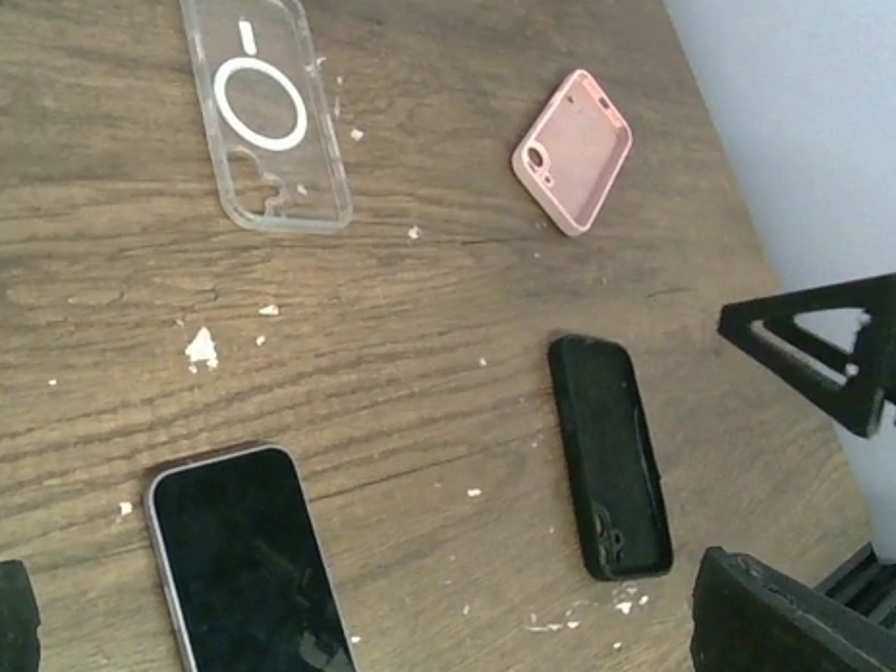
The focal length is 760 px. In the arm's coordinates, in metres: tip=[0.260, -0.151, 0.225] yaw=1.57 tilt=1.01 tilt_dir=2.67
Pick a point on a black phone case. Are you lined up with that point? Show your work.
Black phone case: at (611, 464)
Spot straight below the gripper: (2, 643)
Error right in the image ≈ 0.342 m
Error up in the image ≈ 0.106 m
Image right, in the arm's axes = (cos(yaw), sin(yaw)) = (cos(1.57), sin(1.57)) = (0.001, 1.000)
Image up, in the arm's axes = (-sin(yaw), cos(yaw)) = (-1.000, 0.001)
Move = error right * image right + error up * image up = 0.342 * (0.001, 1.000) + 0.106 * (-1.000, 0.001) = (-0.106, 0.342) m
Goal = tip + move = (0.260, -0.151) + (-0.106, 0.342) = (0.154, 0.191) m
Distance to move = sqrt((-0.106)^2 + 0.342^2) = 0.358 m
Lined up (within 0.02 m)? 0.358 >= 0.02, so no
